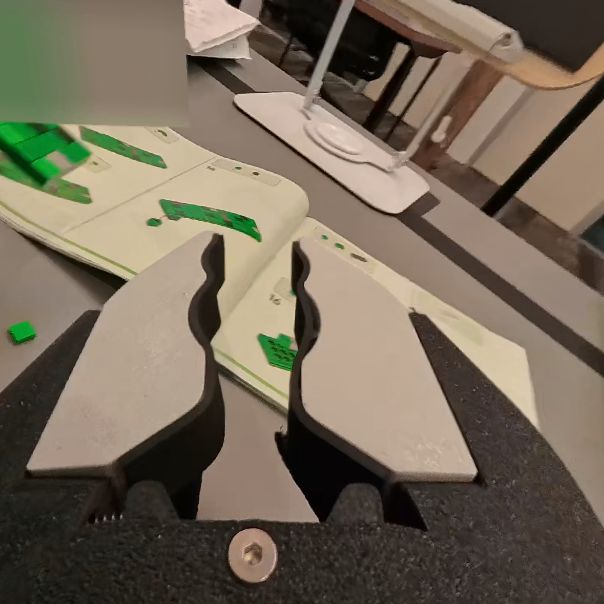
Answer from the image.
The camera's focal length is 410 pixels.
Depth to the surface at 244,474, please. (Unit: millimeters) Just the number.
173

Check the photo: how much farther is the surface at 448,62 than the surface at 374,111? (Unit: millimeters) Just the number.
1406

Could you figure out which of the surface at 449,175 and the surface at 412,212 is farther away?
surface at 449,175

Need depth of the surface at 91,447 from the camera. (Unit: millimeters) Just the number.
64

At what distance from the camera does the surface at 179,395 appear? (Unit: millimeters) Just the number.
73

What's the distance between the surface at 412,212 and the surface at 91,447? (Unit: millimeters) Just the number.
430

